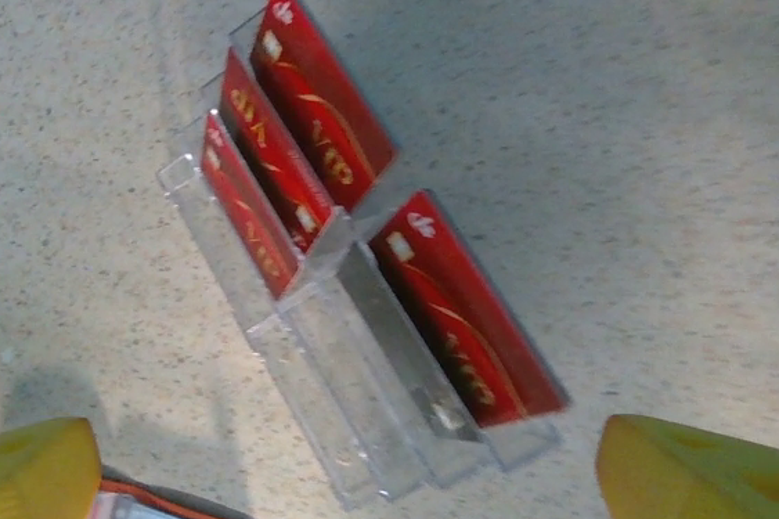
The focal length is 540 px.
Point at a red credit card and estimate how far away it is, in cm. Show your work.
Pixel: (328, 116)
Edge pixels: (264, 14), (372, 185)
Apparent size = √((372 − 264)² + (185 − 14)²) = 202 px
Physical size ≈ 8.4 cm
Distance from the camera = focal length × physical size / apparent size = 540 × 8.4 / 202 = 22.5 cm
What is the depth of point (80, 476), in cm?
9.0
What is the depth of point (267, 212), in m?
0.238
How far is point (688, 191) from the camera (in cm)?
28.0
